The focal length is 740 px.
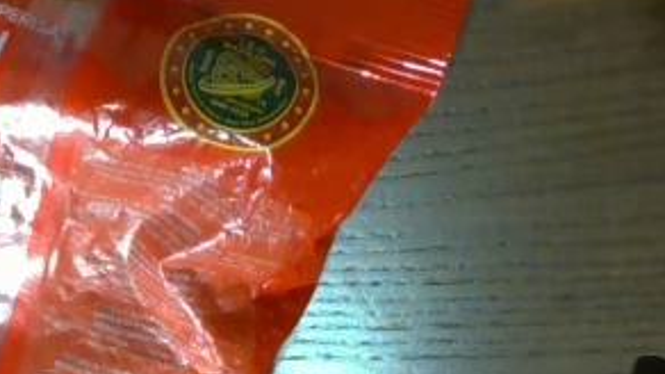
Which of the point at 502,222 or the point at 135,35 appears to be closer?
the point at 135,35

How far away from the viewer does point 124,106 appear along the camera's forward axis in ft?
0.425

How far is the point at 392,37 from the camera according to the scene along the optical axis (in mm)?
139

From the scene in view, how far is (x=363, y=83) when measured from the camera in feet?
0.453

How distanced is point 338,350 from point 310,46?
0.245ft

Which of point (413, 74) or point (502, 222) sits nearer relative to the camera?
point (413, 74)

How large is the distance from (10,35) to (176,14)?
3.1 centimetres

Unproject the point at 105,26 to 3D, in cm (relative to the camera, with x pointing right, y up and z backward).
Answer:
(-4.2, 2.9, -13.1)

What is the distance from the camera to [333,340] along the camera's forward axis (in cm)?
17.5

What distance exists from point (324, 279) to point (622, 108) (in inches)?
2.78

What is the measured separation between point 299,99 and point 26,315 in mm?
71

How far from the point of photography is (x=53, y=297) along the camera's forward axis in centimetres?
14.4

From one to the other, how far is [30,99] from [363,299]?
85 mm

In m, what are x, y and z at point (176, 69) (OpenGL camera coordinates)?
(-0.028, 0.021, -0.131)

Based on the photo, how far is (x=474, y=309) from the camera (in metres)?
0.168

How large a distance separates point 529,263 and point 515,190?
1.6 cm

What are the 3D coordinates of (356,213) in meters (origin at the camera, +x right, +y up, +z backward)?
(0.005, -0.006, -0.164)

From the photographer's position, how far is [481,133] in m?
0.155

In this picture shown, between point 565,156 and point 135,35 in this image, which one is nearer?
point 135,35

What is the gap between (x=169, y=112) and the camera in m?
0.131

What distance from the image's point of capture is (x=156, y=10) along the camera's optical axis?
13.3 cm
